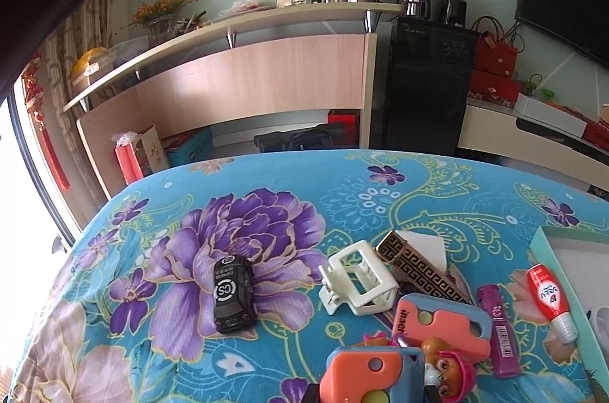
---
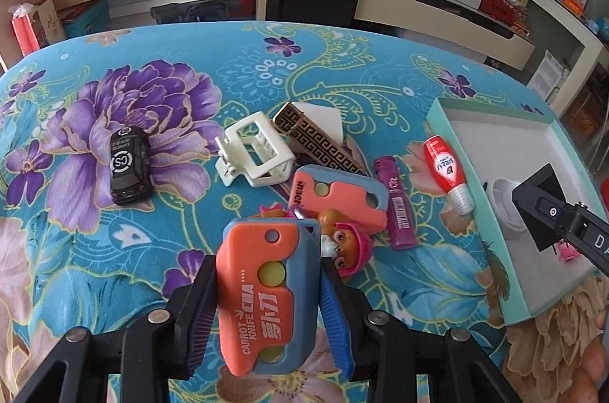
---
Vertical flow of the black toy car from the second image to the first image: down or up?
down
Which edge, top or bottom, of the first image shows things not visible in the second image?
top
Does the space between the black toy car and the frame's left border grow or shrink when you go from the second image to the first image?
grow
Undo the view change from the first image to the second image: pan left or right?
left
